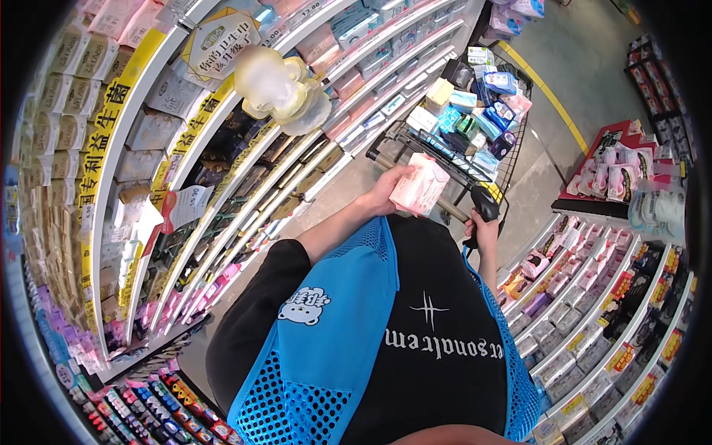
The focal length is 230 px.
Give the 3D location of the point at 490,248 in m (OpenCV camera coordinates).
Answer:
(0.336, 0.070, 0.490)

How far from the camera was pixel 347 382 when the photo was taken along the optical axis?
5.69 inches

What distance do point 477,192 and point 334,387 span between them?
21.93 inches

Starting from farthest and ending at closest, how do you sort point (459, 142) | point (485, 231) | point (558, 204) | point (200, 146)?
point (558, 204) → point (459, 142) → point (485, 231) → point (200, 146)

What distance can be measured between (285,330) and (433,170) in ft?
1.15

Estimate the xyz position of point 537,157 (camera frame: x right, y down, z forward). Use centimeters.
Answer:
(140.1, -47.5, 127.9)

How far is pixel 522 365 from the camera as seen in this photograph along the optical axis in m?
0.20

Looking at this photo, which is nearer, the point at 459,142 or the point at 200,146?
the point at 200,146

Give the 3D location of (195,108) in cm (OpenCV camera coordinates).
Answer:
(-32.9, -23.1, 34.9)

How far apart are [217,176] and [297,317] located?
0.56m

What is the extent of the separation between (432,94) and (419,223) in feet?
1.54

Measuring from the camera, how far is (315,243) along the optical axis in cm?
42.3

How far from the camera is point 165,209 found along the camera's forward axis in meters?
0.45

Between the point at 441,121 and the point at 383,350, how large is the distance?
2.612 ft

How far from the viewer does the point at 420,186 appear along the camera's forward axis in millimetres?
391

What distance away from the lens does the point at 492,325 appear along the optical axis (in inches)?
9.03

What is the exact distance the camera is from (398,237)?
0.39m

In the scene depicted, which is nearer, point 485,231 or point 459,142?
point 485,231

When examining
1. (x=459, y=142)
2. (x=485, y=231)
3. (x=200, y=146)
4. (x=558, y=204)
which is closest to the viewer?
(x=200, y=146)

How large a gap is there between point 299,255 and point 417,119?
550mm

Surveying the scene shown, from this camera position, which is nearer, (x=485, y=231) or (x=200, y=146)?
(x=200, y=146)

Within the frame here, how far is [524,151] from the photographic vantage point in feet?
4.52

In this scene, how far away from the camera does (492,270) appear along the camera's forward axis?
0.47 meters
